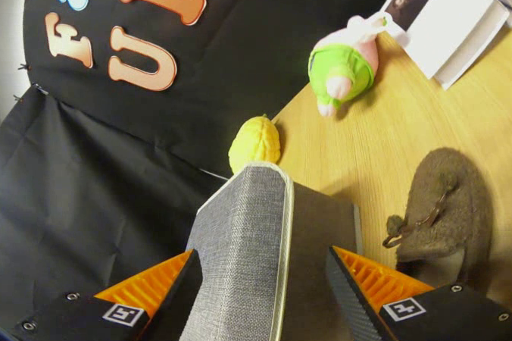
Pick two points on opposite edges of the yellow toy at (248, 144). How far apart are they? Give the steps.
True size ≈ 14.2 cm
Endpoints: (228, 149), (279, 137)
Size in the image = √((279 − 228)² + (149 − 137)²) = 52 px
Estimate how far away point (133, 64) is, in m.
0.813
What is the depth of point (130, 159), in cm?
108.8
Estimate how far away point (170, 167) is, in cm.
116.6
